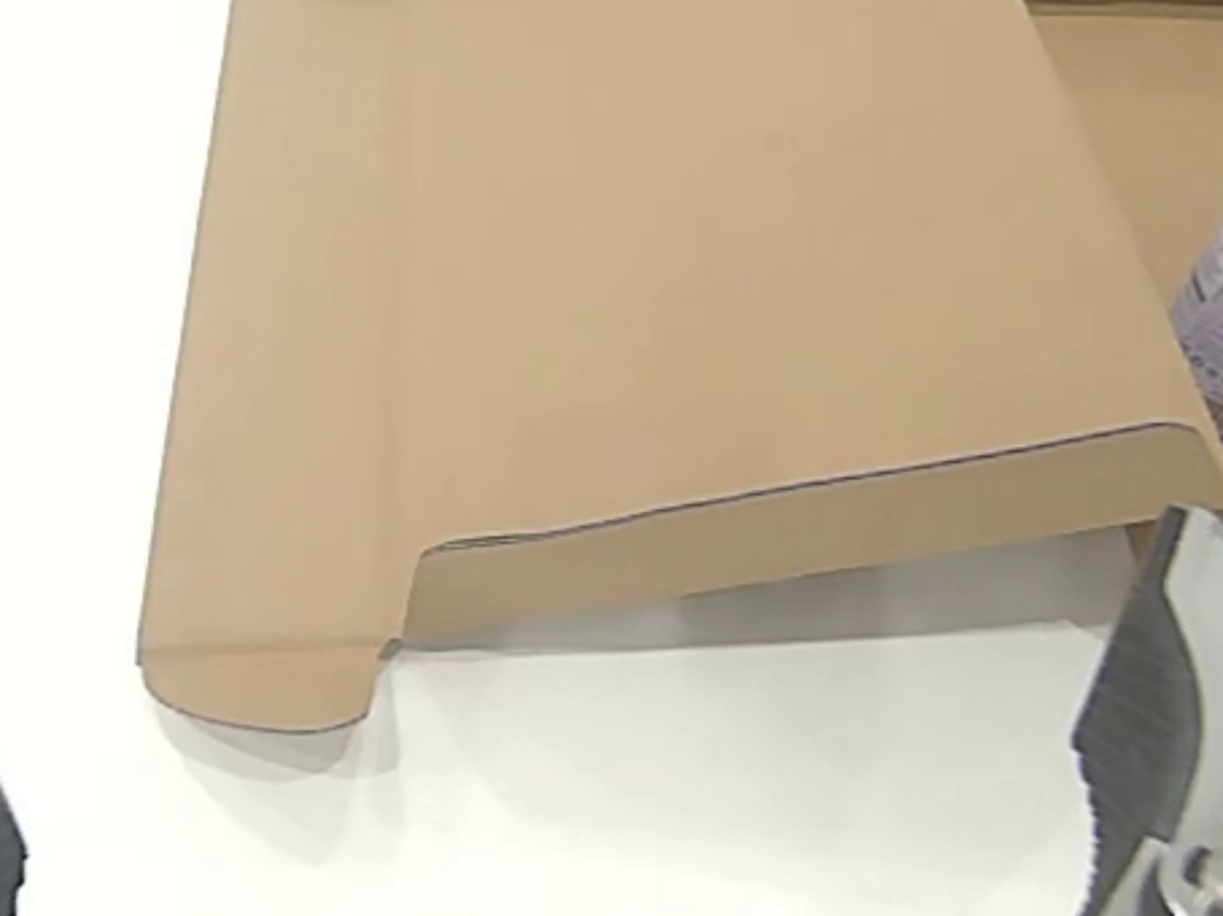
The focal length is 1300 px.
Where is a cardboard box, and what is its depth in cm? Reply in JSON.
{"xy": [664, 227], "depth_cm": 38.2}
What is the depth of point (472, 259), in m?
0.40
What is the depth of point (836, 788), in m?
0.32
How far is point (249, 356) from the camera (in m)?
0.38
